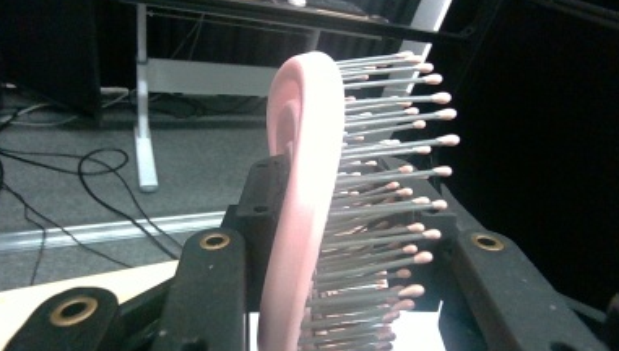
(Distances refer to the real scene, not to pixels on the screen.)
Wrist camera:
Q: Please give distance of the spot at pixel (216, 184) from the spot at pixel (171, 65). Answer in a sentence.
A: The 3D distance between the spot at pixel (216, 184) and the spot at pixel (171, 65) comes to 54 cm.
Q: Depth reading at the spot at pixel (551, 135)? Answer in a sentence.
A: The spot at pixel (551, 135) sits 111 cm from the camera.
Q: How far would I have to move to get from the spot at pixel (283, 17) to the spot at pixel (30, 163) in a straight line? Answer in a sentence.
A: The actual distance between the spot at pixel (283, 17) and the spot at pixel (30, 163) is close to 116 cm.
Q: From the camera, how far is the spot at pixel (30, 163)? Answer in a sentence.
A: The spot at pixel (30, 163) is at a depth of 133 cm.
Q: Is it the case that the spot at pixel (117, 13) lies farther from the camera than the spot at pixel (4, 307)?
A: yes
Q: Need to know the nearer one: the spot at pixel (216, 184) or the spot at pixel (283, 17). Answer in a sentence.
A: In the depth comparison of the spot at pixel (216, 184) and the spot at pixel (283, 17), the closer one is the spot at pixel (283, 17).
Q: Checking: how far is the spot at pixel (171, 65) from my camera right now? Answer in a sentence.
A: The spot at pixel (171, 65) appears at a camera distance of 148 cm.
